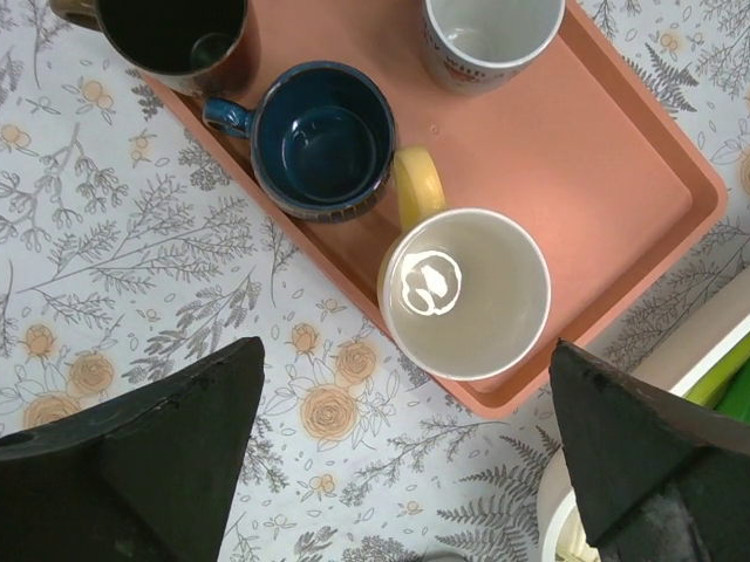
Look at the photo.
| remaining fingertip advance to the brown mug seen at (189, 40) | 21 centimetres |
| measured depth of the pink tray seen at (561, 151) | 34 centimetres |
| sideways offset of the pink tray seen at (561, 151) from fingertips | 10 centimetres to the right |
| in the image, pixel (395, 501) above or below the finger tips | below |
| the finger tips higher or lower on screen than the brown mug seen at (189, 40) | lower |
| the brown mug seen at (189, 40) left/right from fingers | 13 centimetres to the left |
